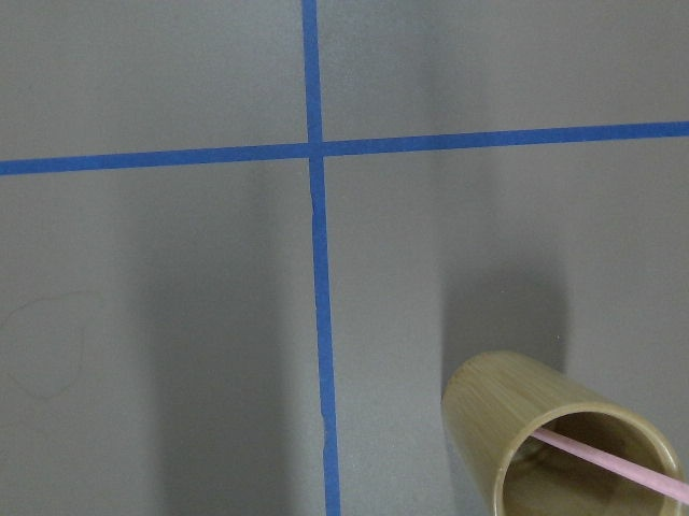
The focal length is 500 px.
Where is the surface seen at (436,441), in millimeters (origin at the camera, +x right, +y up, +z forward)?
(62, -126, 339)

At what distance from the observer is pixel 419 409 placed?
339 mm

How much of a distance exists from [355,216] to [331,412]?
13.5 cm

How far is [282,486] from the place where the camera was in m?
0.342

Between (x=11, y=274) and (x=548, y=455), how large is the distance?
0.378 metres

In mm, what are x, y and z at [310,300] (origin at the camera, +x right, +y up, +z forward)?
(-24, -30, 340)

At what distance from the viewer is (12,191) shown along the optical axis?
1.128 feet

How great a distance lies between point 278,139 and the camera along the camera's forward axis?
339 millimetres

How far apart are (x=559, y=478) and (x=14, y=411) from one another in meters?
0.361

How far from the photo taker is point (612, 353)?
335 mm

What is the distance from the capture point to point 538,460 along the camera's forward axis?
0.313 metres

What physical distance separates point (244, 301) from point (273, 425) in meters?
0.087

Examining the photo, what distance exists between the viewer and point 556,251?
335mm

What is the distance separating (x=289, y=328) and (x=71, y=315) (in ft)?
0.497

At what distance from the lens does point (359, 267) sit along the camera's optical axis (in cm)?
33.9

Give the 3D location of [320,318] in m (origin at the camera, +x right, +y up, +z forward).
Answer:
(-0.017, -0.043, 0.340)

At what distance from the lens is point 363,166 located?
33.8cm

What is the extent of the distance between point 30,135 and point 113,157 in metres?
0.061
